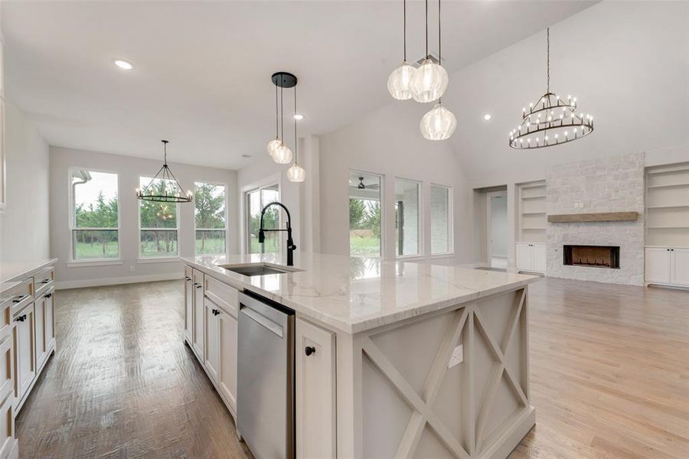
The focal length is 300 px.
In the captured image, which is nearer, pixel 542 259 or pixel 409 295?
pixel 409 295

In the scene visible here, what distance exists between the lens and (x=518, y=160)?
7344mm

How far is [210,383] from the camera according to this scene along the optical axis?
226 cm

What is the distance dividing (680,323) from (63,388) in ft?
20.3

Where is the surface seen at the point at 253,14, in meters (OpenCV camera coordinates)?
(-0.67, -1.56, 2.15)

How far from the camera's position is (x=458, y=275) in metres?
1.69

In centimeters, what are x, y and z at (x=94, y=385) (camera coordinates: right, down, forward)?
(-190, 118, 225)

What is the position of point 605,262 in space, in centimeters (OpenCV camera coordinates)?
(559, 70, 633)

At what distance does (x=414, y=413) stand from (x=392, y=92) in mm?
1702

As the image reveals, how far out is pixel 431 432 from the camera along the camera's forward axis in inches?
46.8

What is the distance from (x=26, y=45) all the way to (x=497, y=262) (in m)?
10.6

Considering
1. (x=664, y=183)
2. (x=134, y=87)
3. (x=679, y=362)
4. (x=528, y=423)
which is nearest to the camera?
(x=528, y=423)

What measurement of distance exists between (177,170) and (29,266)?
5.30m

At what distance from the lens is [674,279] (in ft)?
18.1

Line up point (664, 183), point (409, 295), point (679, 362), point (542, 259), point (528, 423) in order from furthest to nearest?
point (542, 259) → point (664, 183) → point (679, 362) → point (528, 423) → point (409, 295)

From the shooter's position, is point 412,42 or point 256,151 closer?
point 412,42

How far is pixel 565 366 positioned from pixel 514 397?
1.17m

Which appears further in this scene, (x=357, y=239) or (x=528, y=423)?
(x=357, y=239)

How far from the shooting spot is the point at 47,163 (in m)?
5.50

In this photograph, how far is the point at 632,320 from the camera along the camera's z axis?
3584 mm

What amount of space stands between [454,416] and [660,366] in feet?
7.83

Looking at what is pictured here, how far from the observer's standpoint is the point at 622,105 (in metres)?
5.29

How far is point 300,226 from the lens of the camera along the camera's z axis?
5.08 metres
